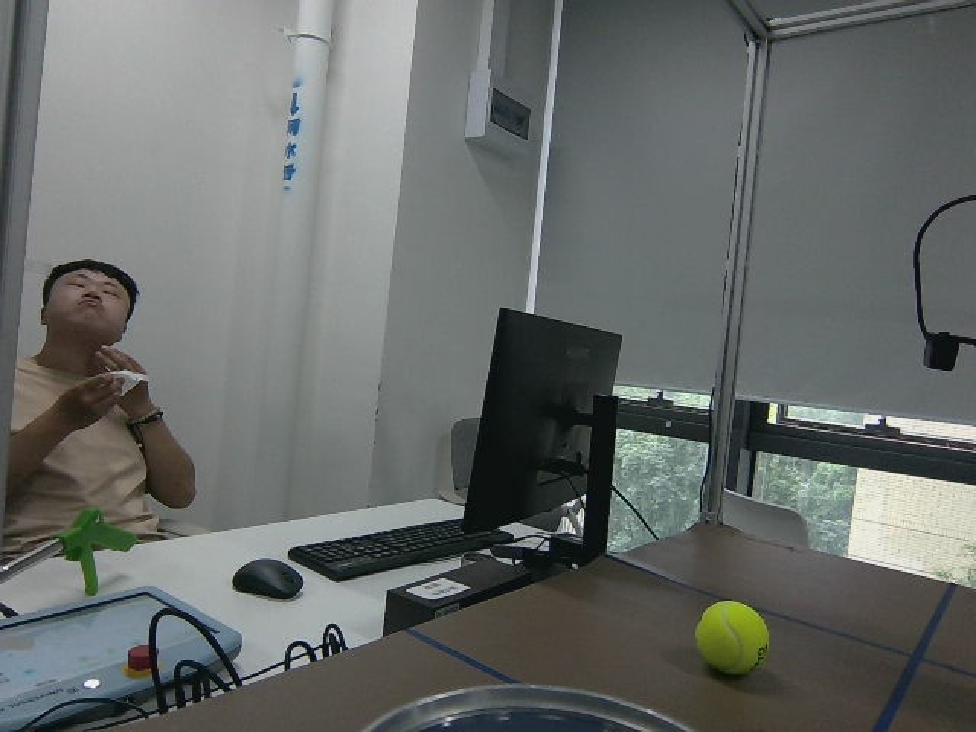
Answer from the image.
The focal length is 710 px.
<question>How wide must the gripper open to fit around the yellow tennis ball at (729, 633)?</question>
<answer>2.6 in.</answer>
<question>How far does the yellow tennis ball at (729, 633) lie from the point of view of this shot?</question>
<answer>26.5 in.</answer>
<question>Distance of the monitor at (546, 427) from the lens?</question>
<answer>44.1 in.</answer>
